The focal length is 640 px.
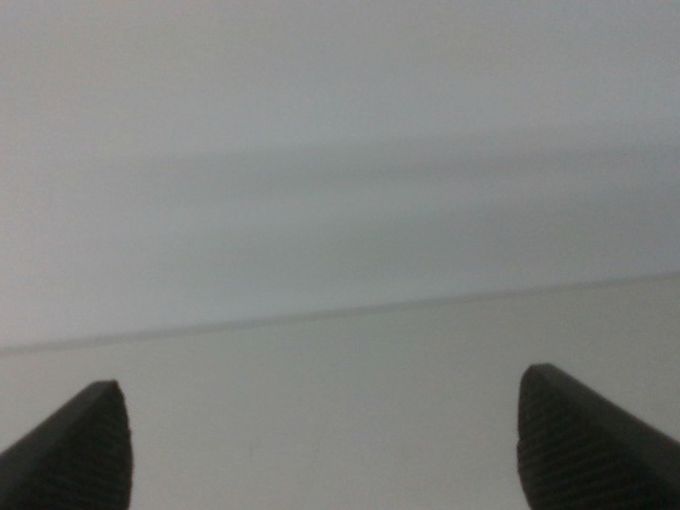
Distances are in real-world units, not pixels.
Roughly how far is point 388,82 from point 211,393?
1.005 ft

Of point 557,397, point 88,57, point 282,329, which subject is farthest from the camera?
point 282,329

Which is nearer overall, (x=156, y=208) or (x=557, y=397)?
(x=557, y=397)

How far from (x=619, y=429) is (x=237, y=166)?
0.49m

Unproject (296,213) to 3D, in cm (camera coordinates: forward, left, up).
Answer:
(59.7, 4.0, 3.9)

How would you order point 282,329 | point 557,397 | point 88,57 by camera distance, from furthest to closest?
point 282,329
point 88,57
point 557,397

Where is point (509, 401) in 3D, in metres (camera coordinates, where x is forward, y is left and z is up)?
(0.579, -0.150, -0.130)

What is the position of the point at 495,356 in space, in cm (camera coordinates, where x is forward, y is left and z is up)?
(61.1, -14.5, -9.5)

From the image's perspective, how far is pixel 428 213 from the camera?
631 millimetres

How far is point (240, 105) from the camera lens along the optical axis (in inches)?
20.80

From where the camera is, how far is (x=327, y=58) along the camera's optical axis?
524mm

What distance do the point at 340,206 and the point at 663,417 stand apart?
1.141 ft

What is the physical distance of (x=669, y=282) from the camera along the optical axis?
2.353 feet

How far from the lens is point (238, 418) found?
53.9 cm

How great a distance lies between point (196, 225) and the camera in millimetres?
580

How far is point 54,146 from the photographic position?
51.1 centimetres

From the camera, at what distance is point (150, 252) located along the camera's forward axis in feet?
1.92

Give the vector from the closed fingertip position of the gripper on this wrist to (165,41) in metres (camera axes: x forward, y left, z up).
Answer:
(0.369, 0.132, 0.195)

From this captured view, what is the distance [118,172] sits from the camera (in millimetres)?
535

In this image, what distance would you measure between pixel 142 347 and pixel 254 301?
124 millimetres

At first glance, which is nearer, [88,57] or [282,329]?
[88,57]

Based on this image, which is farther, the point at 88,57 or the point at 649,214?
the point at 649,214

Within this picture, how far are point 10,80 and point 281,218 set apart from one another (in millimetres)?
249

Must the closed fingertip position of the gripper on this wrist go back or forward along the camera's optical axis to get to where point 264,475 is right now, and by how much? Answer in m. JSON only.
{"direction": "forward", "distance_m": 0.388}

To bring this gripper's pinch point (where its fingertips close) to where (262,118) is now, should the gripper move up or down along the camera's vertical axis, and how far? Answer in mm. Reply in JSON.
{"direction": "up", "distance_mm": 147}

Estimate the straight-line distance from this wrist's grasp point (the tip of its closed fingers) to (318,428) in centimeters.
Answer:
43.7

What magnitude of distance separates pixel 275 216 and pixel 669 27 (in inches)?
15.16
